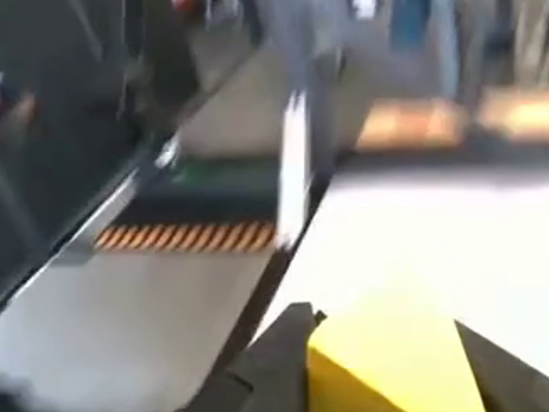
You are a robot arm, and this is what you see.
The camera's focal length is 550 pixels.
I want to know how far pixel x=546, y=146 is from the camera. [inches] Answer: approximately 22.7 inches
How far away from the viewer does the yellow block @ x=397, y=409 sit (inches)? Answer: approximately 2.7 inches
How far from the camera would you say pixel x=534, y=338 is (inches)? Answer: approximately 15.3 inches
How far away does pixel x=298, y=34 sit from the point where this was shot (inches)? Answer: approximately 22.3 inches
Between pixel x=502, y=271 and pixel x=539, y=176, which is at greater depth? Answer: pixel x=539, y=176
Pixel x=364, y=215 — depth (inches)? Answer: approximately 23.1 inches
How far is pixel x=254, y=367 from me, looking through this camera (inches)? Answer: approximately 2.9 inches
